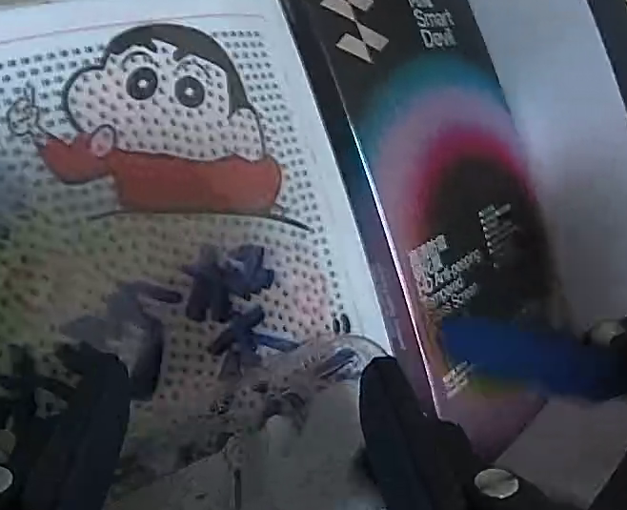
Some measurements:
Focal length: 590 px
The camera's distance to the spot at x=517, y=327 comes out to 221 millimeters.
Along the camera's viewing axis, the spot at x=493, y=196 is 221 millimeters out.
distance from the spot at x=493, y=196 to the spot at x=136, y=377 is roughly 152 millimeters
